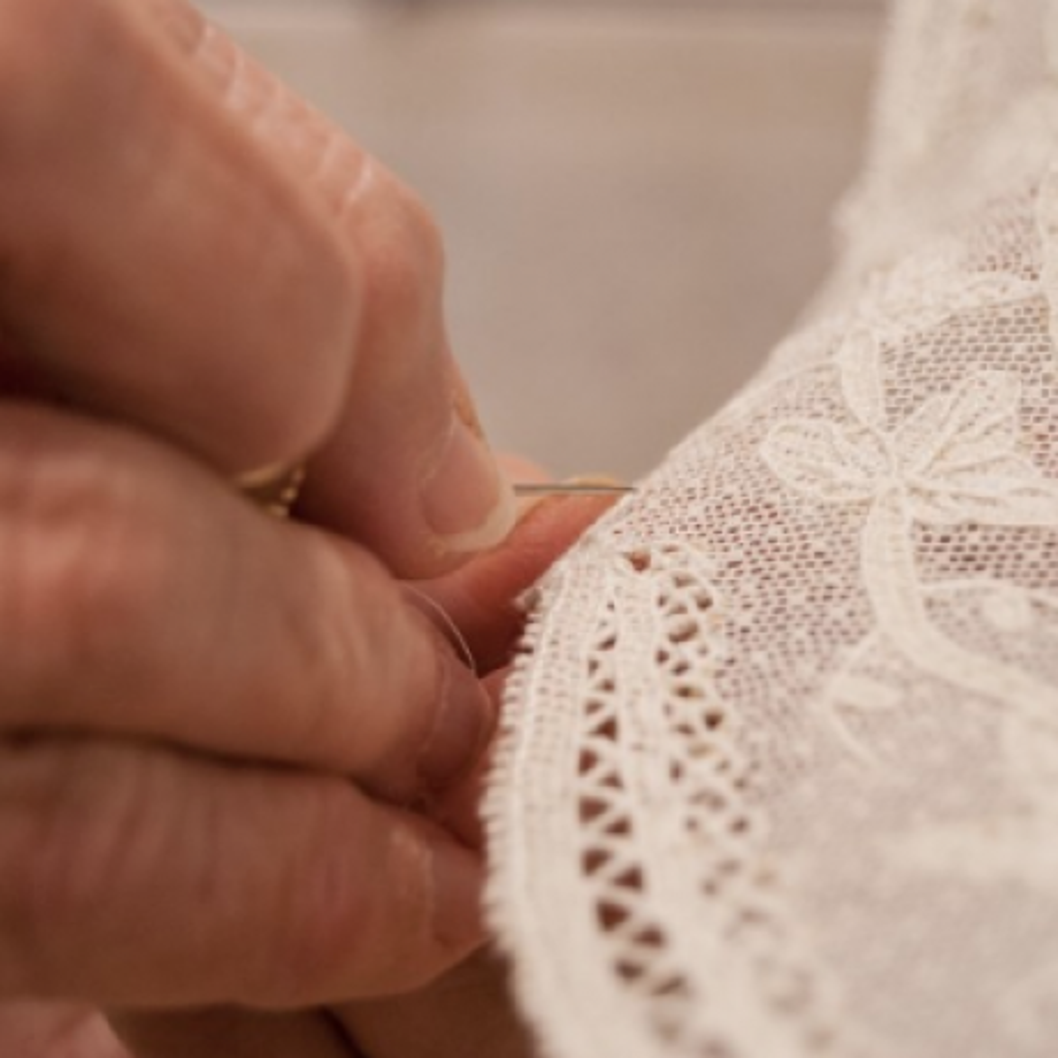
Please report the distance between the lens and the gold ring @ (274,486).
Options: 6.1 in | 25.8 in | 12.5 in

6.1 in

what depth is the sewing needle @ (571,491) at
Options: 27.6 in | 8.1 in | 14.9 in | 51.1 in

8.1 in

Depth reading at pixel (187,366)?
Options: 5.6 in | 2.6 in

5.6 in

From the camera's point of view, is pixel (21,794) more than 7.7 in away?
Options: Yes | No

No

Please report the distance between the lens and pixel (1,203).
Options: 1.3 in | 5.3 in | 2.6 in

5.3 in

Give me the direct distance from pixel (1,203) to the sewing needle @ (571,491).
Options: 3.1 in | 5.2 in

3.1 in

